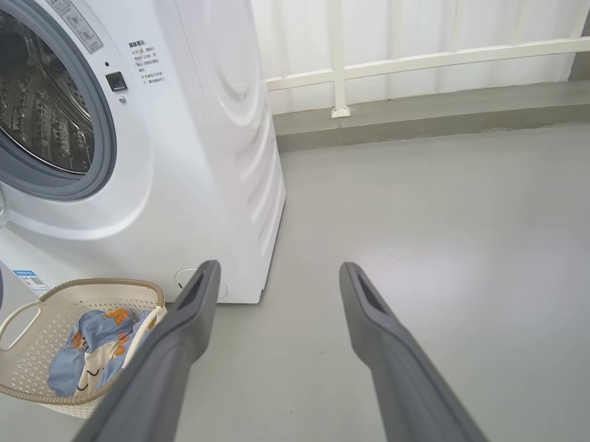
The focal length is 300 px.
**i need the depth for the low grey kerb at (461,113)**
about 41.4 inches

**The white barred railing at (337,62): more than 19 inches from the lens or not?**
yes

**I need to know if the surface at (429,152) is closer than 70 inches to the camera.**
yes

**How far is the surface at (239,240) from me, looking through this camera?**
about 20.3 inches

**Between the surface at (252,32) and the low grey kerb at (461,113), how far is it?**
about 30.5 inches

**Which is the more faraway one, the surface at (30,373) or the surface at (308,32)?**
the surface at (308,32)

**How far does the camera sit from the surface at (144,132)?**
about 16.0 inches

